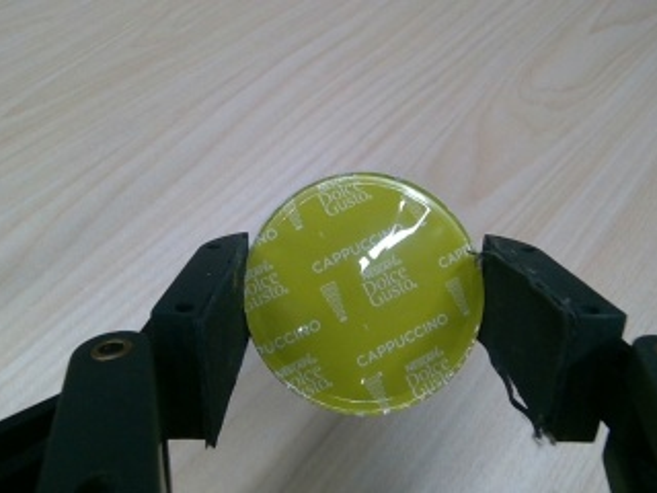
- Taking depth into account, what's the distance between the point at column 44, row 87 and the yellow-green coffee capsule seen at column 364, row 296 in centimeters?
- ~22.3 cm.
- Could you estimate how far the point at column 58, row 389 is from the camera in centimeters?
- ~15.3 cm.
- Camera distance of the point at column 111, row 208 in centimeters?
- ~19.0 cm.
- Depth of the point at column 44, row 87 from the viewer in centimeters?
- ~22.3 cm.
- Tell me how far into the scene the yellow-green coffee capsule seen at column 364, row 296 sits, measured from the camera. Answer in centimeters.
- ~8.5 cm.
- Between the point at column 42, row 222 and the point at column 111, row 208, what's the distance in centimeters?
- ~2.8 cm.
